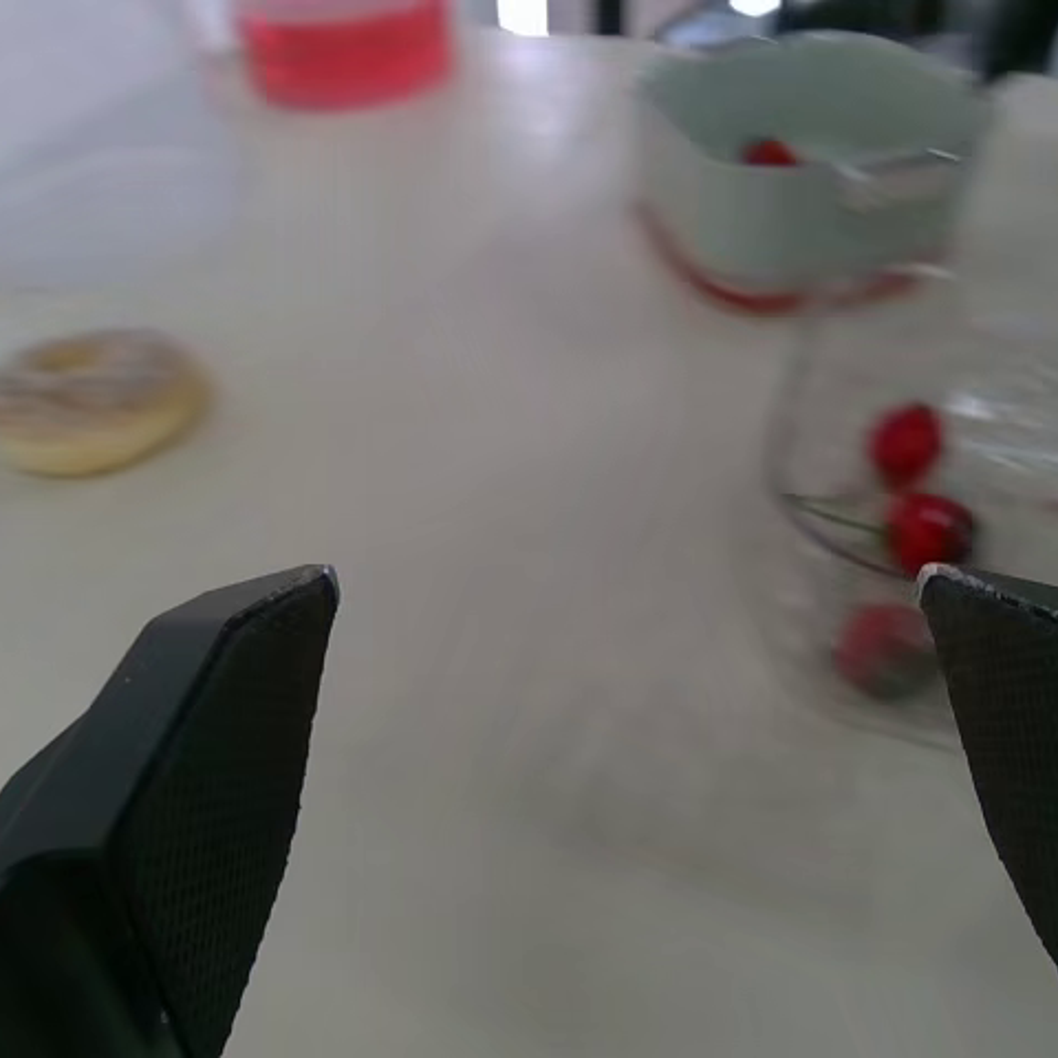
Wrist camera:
How wide must the gripper open to fit around the cherry at pixel column 909, row 441? Roughly is fine.
29 millimetres.
How far is the cherry at pixel column 909, row 441 from me, looking through this camera? Roughly is fine.
310 millimetres.
